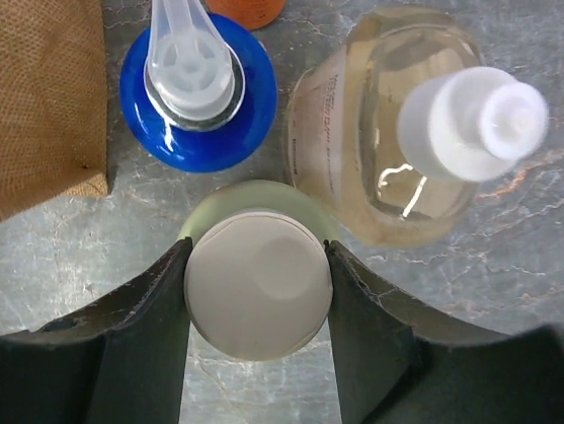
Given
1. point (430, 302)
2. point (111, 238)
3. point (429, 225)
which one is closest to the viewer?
point (429, 225)

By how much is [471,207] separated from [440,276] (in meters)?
0.06

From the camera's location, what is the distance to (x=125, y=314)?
8.1 cm

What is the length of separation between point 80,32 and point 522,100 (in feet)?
0.71

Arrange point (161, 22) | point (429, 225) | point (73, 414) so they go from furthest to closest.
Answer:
point (429, 225), point (161, 22), point (73, 414)

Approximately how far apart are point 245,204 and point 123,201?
0.491 feet

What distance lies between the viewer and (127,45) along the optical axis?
250mm

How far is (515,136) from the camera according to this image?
0.10 metres

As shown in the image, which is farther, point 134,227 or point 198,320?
point 134,227

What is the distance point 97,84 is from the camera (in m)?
0.24

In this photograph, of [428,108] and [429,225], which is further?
[429,225]

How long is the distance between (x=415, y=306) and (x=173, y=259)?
0.07 m

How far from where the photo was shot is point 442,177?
115 mm

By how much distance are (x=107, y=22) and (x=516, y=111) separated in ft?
0.80

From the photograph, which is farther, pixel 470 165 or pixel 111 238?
pixel 111 238

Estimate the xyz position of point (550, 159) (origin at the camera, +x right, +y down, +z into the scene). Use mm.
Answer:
(208, -40, 312)

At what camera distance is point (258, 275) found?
0.13 metres

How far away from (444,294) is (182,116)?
0.898 feet

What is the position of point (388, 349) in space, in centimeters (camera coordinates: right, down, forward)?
(2.1, 2.8, 8.1)

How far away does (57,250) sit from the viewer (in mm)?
261

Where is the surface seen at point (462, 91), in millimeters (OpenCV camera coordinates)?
(46, -31, 102)

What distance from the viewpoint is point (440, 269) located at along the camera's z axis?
310 mm

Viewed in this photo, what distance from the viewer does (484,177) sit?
108mm
